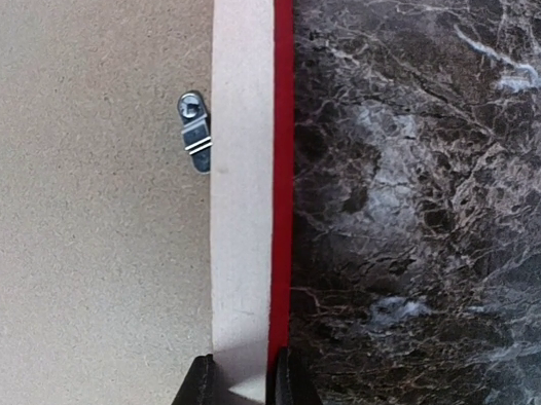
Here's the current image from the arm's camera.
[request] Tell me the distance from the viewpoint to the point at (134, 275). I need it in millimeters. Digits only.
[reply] 109
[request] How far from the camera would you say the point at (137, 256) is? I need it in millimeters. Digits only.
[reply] 107
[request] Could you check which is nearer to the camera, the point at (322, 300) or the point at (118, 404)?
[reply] point at (322, 300)
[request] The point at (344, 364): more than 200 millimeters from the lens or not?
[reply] no
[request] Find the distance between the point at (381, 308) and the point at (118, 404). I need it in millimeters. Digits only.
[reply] 111
